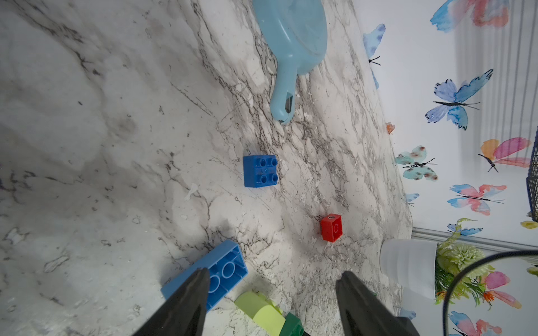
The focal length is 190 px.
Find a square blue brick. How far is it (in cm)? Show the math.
Pixel: (260, 175)
Opposite edges: (243, 171), (276, 170)
Size in pixels = sqrt((276 - 243)^2 + (171 - 170)^2) = 33 px
True size: about 3.6 cm
Distance from the camera = focal length * true size / size in pixels = 190 * 3.6 / 33 = 20.7 cm
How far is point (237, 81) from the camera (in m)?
0.200
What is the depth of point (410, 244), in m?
0.477
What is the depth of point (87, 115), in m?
0.121
